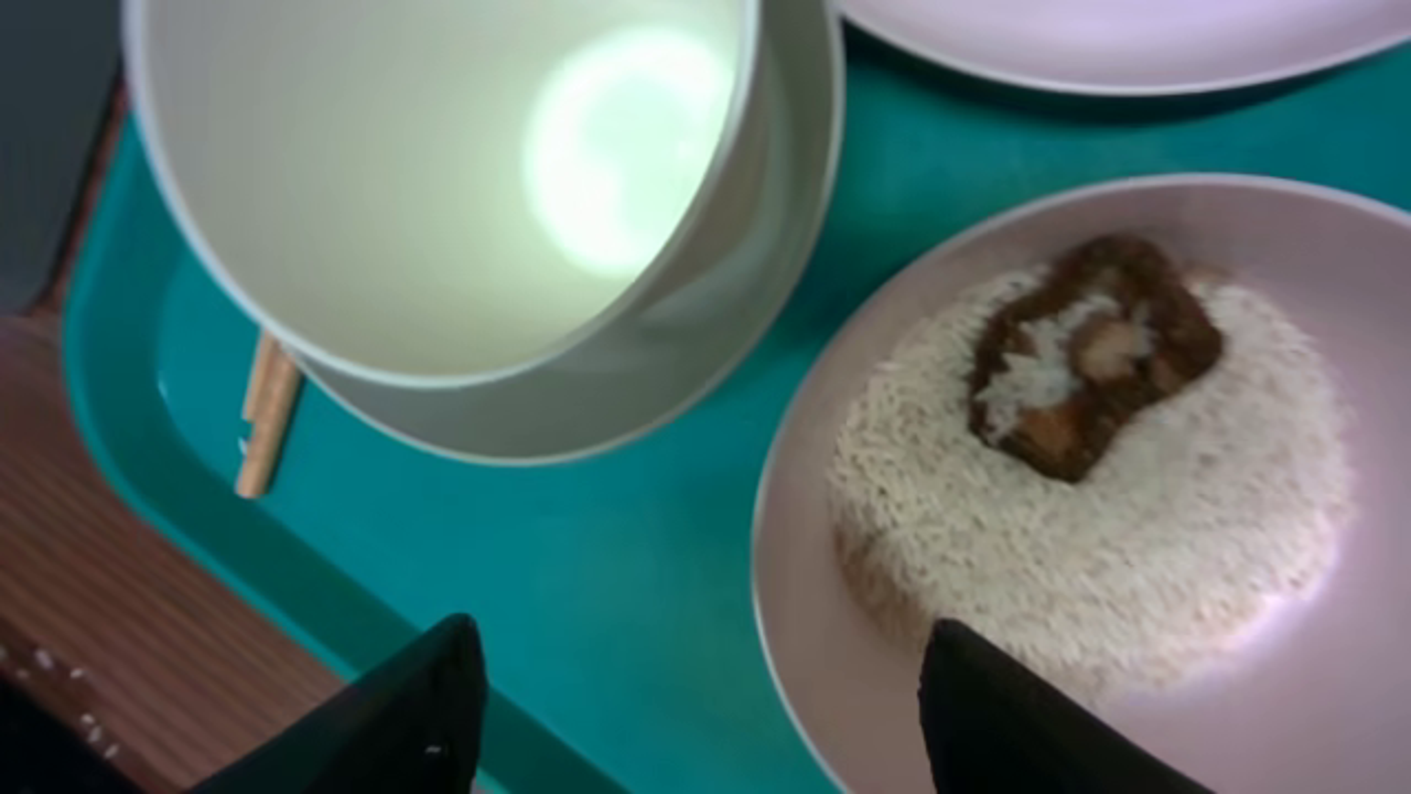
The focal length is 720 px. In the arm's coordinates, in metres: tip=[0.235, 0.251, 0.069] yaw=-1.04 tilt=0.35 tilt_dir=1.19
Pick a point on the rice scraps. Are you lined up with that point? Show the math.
Rice scraps: pixel (1103, 486)
Going straight down, the gripper lands at: (772, 493)
Offset right in the image ≈ 0.068 m
Offset up in the image ≈ 0.010 m
Image right, in the arm's axes = (cos(yaw), sin(yaw)) = (cos(-1.04), sin(-1.04)) = (0.506, -0.862)
Image up, in the arm's axes = (-sin(yaw), cos(yaw)) = (0.862, 0.506)
Move = offset right × image right + offset up × image up = 0.068 × (0.506, -0.862) + 0.010 × (0.862, 0.506) = (0.043, -0.054) m
Target = tip + move = (0.235, 0.251) + (0.043, -0.054) = (0.278, 0.197) m
Distance to move = √(0.043² + (-0.054)²) = 0.069 m
Lined up (within 0.02 m)? 0.069 ≥ 0.02, so no
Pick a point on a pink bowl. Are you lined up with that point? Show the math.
Pink bowl: pixel (1323, 254)
Going straight down, the gripper lands at: (772, 493)
Offset right in the image ≈ 0.092 m
Offset up in the image ≈ 0.054 m
Image right, in the arm's axes = (cos(yaw), sin(yaw)) = (cos(-1.04), sin(-1.04)) = (0.506, -0.862)
Image up, in the arm's axes = (-sin(yaw), cos(yaw)) = (0.862, 0.506)
Move = offset right × image right + offset up × image up = 0.092 × (0.506, -0.862) + 0.054 × (0.862, 0.506) = (0.093, -0.052) m
Target = tip + move = (0.235, 0.251) + (0.093, -0.052) = (0.328, 0.199) m
Distance to move = √(0.093² + (-0.052)²) = 0.107 m
Lined up (within 0.02 m)? 0.107 ≥ 0.02, so no
